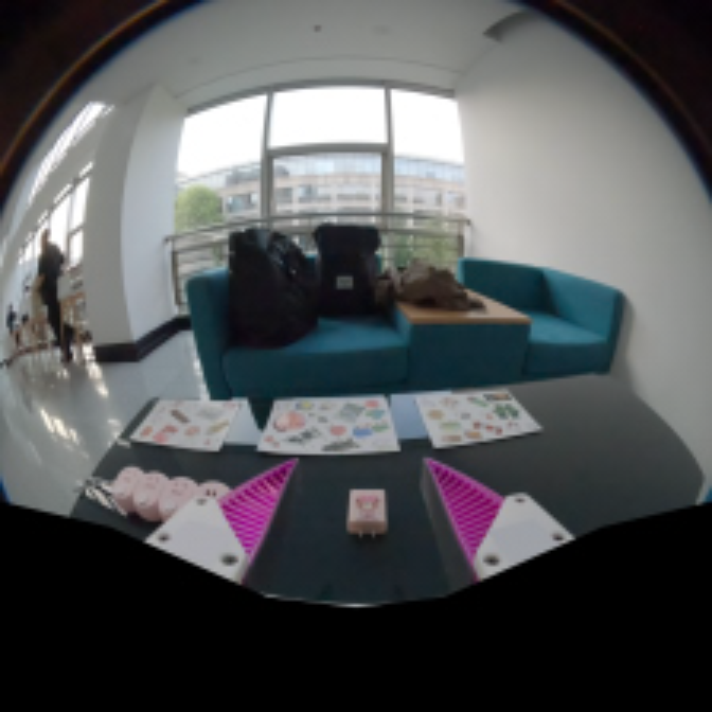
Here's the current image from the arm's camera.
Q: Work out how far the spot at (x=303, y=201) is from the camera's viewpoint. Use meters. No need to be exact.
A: 2.6
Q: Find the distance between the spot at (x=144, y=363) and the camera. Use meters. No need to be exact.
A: 1.9
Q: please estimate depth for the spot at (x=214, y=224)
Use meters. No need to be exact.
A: 2.5
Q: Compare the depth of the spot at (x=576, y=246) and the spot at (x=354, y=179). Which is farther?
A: spot at (x=354, y=179)
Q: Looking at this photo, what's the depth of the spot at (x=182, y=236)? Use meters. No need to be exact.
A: 2.4
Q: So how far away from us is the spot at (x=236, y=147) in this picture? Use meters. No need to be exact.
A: 2.2
